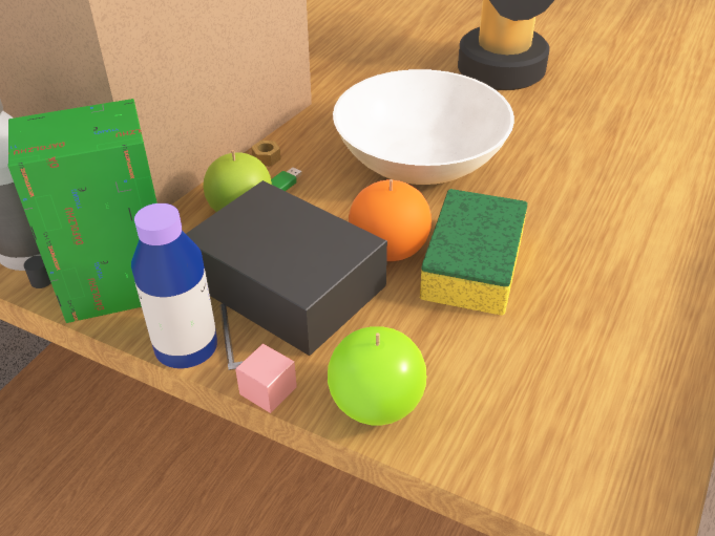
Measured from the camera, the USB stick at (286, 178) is 30.5 inches away.
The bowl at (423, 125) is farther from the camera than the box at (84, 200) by 10.6 inches.
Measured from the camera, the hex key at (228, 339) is 24.6 inches away.
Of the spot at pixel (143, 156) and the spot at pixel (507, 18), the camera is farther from the spot at pixel (507, 18).
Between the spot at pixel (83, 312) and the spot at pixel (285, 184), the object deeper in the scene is the spot at pixel (285, 184).
